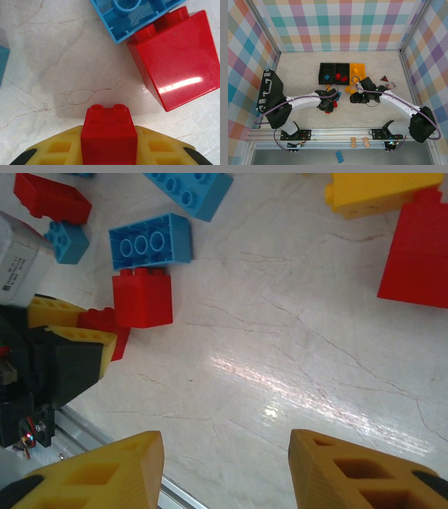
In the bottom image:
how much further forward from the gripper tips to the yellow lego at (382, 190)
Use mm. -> 60 millimeters from the fingertips.
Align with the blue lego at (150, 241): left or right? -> I'd say left.
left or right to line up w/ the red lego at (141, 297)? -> Pretty sure it's left.
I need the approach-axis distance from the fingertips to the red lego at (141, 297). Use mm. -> 121 millimeters ahead.
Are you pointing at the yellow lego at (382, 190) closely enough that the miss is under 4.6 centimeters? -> nope
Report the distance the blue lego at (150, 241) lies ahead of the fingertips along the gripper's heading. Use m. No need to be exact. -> Estimated 0.14 meters.
